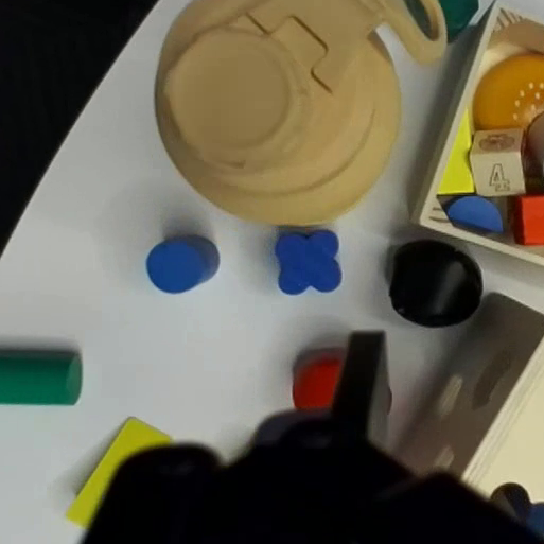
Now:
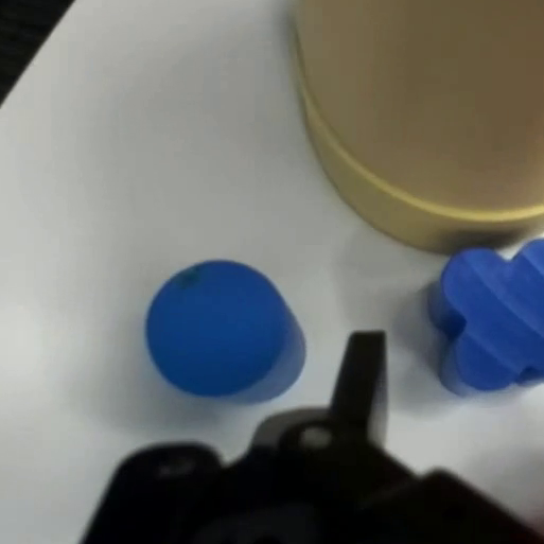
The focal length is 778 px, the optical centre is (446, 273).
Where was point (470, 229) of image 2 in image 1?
[290, 225]
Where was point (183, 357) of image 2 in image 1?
[161, 279]
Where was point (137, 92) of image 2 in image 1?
[139, 125]
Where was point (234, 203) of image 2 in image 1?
[187, 186]
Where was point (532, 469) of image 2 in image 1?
[323, 324]
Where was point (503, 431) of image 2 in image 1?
[311, 306]
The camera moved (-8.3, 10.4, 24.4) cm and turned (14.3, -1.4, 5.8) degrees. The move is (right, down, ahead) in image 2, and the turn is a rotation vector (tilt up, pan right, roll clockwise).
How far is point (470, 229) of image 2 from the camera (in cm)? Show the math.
In image 1: (290, 225)
Lens distortion: small
With the camera's turn undone = (290, 225) rotated by (-14.3, 1.4, -5.8) degrees = (313, 436)
Parallax in y = 436 - 229 = 207 px
Pixels from centre = 436 - 273 = 163 px
Depth = (focal length * move down - pixels from centre * move ahead) / parallax = (778 * 10.4 - 163 * 24.4) / 207 = (8091.2 - 3977.2) / 207 = 4114 / 207 = 19.9 cm
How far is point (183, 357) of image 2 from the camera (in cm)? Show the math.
In image 1: (161, 279)
Lens distortion: small
With the camera's turn undone = (161, 279) rotated by (-14.3, 1.4, -5.8) degrees = (184, 506)
Parallax in y = 506 - 357 = 149 px
Pixels from centre = 506 - 273 = 233 px
Depth = (focal length * move down - pixels from centre * move ahead) / parallax = (778 * 10.4 - 233 * 24.4) / 149 = (8091.2 - 5685.2) / 149 = 2406 / 149 = 16.1 cm
